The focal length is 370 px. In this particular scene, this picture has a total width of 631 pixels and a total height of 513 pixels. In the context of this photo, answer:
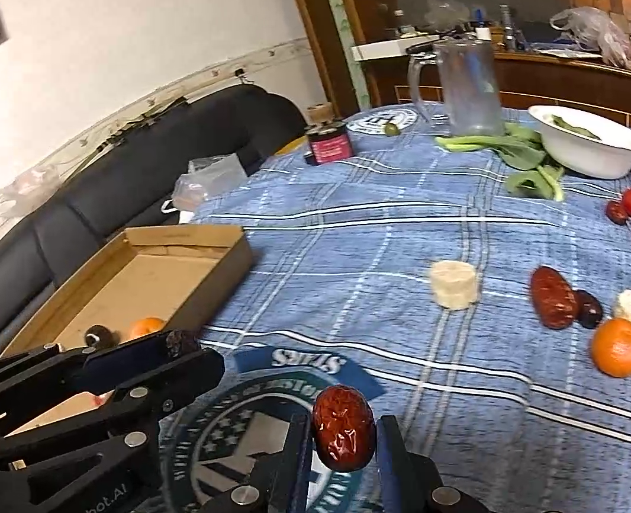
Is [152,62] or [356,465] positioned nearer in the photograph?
[356,465]

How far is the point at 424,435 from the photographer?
0.522 feet

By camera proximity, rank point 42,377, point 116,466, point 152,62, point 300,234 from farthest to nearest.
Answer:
point 152,62
point 300,234
point 42,377
point 116,466

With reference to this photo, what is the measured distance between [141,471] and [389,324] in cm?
17.7

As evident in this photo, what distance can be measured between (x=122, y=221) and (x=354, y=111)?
1068 millimetres

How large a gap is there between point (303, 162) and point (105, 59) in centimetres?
113.9

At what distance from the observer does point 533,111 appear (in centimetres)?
35.0

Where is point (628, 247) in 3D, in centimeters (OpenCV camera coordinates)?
(25.3, -2.4, 21.7)

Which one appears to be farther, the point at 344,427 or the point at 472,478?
the point at 472,478

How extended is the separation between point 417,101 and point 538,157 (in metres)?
0.18

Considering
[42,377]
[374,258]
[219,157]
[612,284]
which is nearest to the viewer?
[42,377]

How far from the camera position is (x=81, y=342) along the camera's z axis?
303 millimetres

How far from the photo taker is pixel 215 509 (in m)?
0.06

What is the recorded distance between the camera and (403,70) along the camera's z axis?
1093 millimetres

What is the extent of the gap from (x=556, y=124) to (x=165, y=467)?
1.690 ft

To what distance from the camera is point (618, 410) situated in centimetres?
12.7

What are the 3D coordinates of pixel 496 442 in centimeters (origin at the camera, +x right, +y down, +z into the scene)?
(8.7, 8.6, 14.2)

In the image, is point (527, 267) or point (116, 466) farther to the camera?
point (527, 267)

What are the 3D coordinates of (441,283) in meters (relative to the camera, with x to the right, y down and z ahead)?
(0.078, 0.015, 0.217)

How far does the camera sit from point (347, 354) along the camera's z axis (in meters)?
0.22

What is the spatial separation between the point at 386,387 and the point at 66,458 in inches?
6.44

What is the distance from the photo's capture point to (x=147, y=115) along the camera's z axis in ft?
3.98

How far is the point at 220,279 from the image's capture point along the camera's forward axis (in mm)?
296
